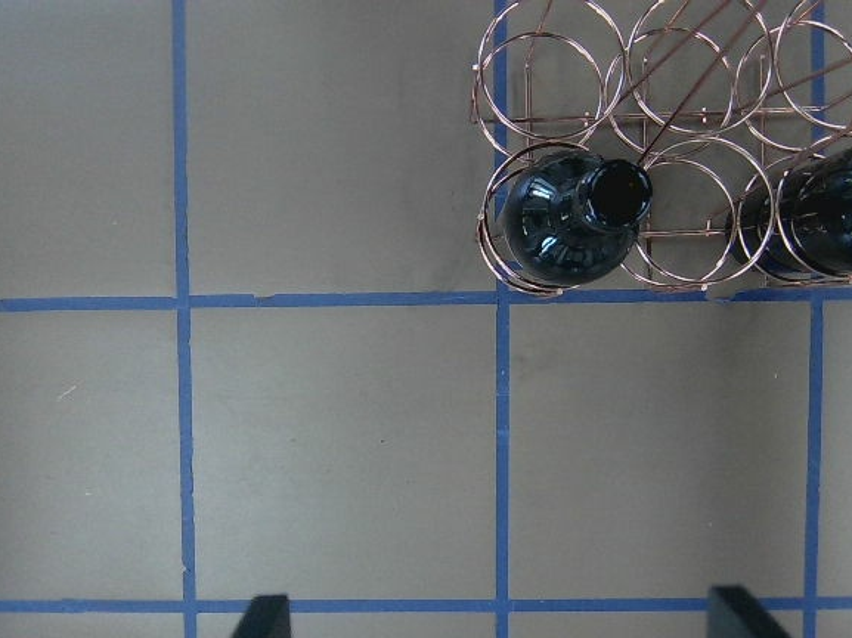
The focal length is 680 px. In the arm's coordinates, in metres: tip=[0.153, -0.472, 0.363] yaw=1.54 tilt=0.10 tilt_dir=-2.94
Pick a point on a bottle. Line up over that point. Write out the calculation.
Bottle: at (576, 207)
Spot straight below the gripper: (473, 432)
Error right in the picture ≈ 0.041 m
Error up in the picture ≈ 0.119 m
Picture right, in the arm's axes = (cos(yaw), sin(yaw)) = (cos(1.54), sin(1.54)) = (0.031, 1.000)
Picture up, in the arm's axes = (-sin(yaw), cos(yaw)) = (-1.000, 0.031)
Move = error right · picture right + error up · picture up = 0.041 · (0.031, 1.000) + 0.119 · (-1.000, 0.031) = (-0.118, 0.045) m
Target = tip + move = (0.153, -0.472) + (-0.118, 0.045) = (0.035, -0.427) m
Distance to move = √((-0.118)² + 0.045²) = 0.126 m
Lined up to begin with (within 0.02 m)? 0.126 ≥ 0.02, so no
